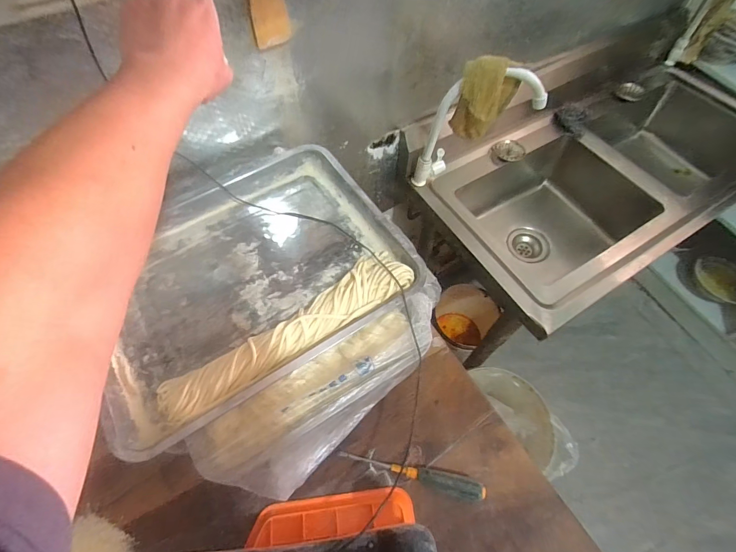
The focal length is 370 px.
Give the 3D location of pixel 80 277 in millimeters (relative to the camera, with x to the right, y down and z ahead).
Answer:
(-143, 1, 183)

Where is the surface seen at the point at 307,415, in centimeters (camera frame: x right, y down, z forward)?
(-7.6, 17.5, 45.9)

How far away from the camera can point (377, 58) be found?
647 mm

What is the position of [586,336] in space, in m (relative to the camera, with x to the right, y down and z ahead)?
(0.826, 0.230, 1.384)

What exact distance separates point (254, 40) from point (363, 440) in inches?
22.32

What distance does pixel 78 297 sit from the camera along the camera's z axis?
0.595ft

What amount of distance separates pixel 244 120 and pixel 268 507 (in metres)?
0.556

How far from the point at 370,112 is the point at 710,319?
1.627 meters

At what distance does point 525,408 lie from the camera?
1040mm

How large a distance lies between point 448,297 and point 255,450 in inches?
42.76

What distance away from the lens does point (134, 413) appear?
1.481 feet

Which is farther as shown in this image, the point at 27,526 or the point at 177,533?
the point at 177,533

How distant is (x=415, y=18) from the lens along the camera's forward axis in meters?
0.621

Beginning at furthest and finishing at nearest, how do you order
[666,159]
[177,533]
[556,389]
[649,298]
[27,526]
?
[649,298] > [556,389] > [666,159] > [177,533] > [27,526]

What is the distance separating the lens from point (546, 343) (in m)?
1.446

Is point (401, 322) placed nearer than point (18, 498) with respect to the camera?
No

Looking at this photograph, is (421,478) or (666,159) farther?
(666,159)

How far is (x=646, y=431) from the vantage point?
1.258 m

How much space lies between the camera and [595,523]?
3.893 feet

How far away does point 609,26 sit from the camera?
918 mm

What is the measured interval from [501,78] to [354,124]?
27.5 cm

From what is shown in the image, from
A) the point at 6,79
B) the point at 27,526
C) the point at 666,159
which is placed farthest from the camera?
the point at 666,159

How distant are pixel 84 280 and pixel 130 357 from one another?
366mm
